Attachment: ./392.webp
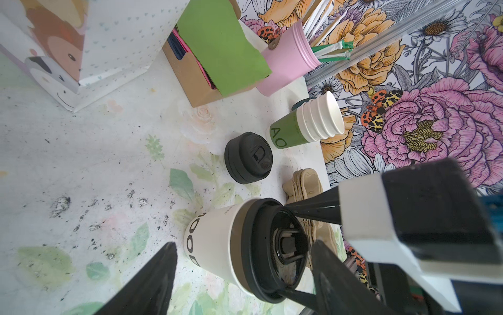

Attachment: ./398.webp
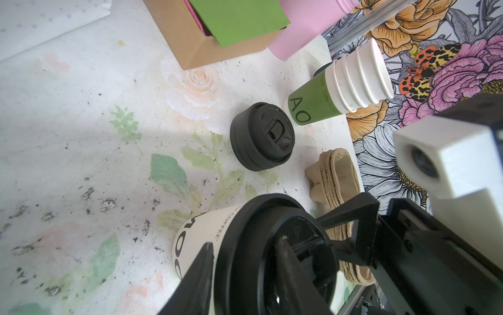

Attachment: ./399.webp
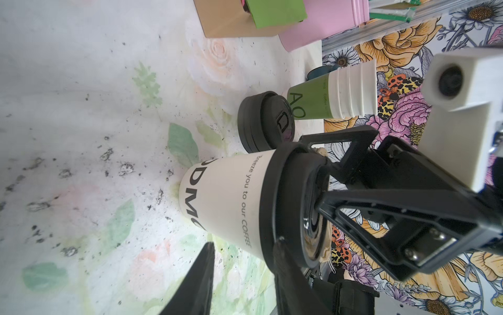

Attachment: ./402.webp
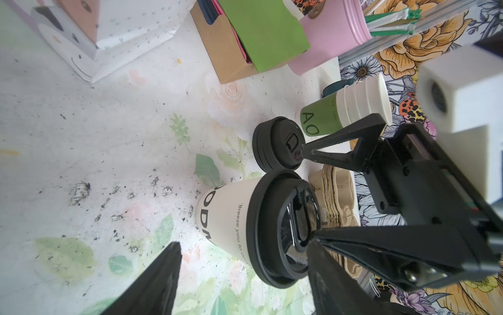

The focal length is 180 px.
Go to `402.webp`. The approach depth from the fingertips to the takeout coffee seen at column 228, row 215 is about 5.3 cm.
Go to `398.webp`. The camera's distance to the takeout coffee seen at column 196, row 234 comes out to 13.8 cm.
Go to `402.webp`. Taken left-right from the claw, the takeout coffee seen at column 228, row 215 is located 1.3 cm to the left.
